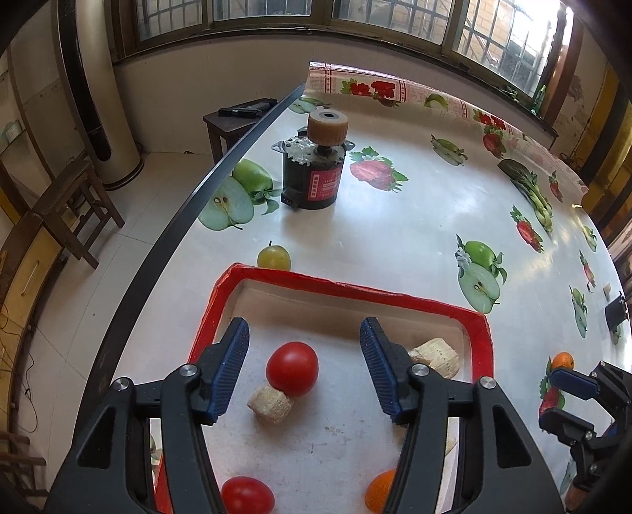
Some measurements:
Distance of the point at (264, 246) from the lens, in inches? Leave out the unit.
8.2
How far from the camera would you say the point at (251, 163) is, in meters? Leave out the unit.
0.233
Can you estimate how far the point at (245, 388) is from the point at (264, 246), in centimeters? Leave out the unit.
11.8
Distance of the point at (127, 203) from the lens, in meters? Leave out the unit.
1.256
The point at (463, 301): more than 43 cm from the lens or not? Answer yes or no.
No
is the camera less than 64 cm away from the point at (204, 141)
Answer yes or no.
No
